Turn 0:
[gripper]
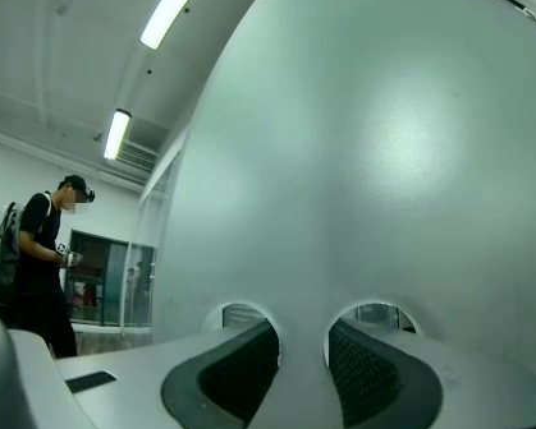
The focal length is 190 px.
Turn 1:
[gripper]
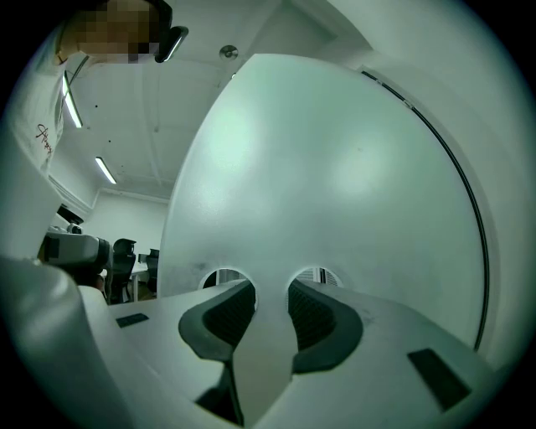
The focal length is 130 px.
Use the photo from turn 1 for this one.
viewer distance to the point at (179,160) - 297 centimetres.
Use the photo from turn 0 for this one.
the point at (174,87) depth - 253 centimetres.
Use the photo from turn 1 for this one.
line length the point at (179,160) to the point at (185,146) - 62 centimetres.
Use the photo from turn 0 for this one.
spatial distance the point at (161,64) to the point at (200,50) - 61 centimetres.
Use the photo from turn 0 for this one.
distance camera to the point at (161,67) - 220 centimetres.
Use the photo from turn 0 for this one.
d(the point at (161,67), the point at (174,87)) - 37 centimetres.
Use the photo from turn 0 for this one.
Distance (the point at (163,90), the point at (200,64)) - 78 centimetres.
